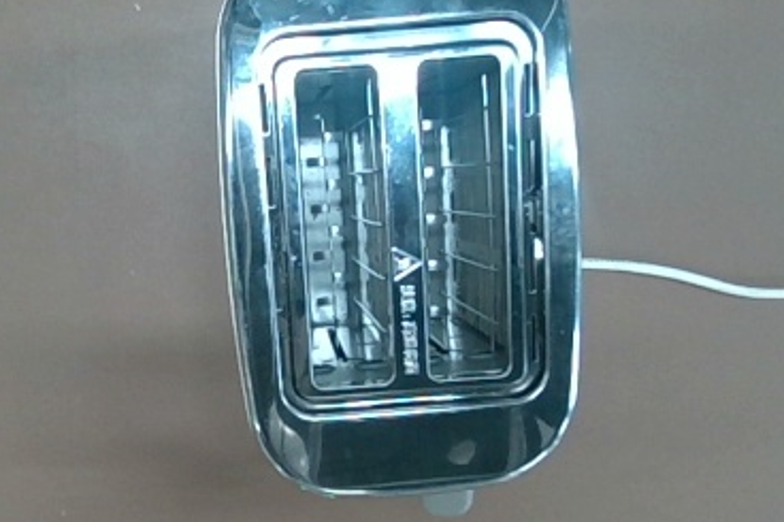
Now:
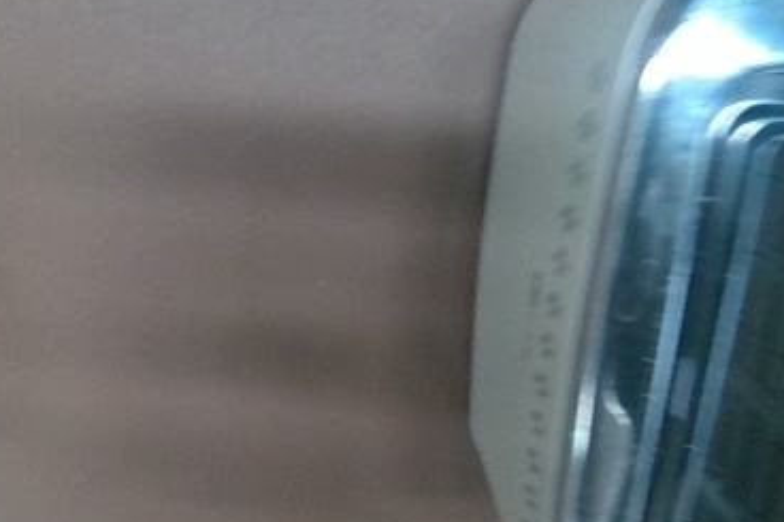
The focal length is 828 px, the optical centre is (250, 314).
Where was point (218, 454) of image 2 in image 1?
[72, 419]
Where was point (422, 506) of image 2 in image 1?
[235, 441]
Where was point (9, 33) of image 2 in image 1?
out of view
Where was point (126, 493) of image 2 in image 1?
[4, 463]
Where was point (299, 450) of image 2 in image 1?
[134, 407]
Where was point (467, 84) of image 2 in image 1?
[211, 116]
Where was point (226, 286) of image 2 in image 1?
[63, 282]
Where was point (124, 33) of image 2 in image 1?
out of view
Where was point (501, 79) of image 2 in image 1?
hidden
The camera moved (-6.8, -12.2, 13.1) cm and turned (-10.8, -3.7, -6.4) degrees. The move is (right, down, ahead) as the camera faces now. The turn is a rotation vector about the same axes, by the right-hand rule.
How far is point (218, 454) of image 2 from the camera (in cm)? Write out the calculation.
Same point in image 1: (72, 419)
Lens distortion: small
Corrected for the turn = (72, 419) rotated by (10.8, 3.7, 6.4) degrees = (126, 245)
Disparity in y = 245 - 454 = -209 px
Pixels from centre = 245 - 314 = -69 px
Depth = (focal length · move down - pixels from centre · move ahead) / disparity = (828 · (-12.2) - (-69) · 13.1) / (-209) = (-10101.6 - (-903.9)) / (-209) = -9197.7 / (-209) = 44.0 cm
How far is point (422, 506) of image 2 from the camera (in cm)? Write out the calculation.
Same point in image 1: (235, 441)
Lens distortion: small
Corrected for the turn = (235, 441) rotated by (10.8, 3.7, 6.4) degrees = (283, 285)
Disparity in y = 285 - 506 = -221 px
Pixels from centre = 285 - 314 = -29 px
Depth = (focal length · move down - pixels from centre · move ahead) / disparity = (828 · (-12.2) - (-29) · 13.1) / (-221) = (-10101.6 - (-379.9)) / (-221) = -9721.7 / (-221) = 44.0 cm
